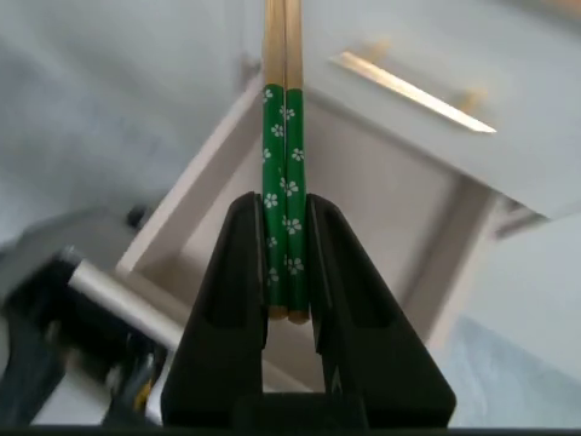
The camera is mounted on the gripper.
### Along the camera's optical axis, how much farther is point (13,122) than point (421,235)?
13.7 inches.

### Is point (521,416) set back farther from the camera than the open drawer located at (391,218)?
Yes.

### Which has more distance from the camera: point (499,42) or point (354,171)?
Point (354,171).

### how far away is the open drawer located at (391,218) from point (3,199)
36.9 inches.

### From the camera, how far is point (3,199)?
37.2 inches.

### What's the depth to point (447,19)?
10.9 inches.

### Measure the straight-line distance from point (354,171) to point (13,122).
35.9 inches.

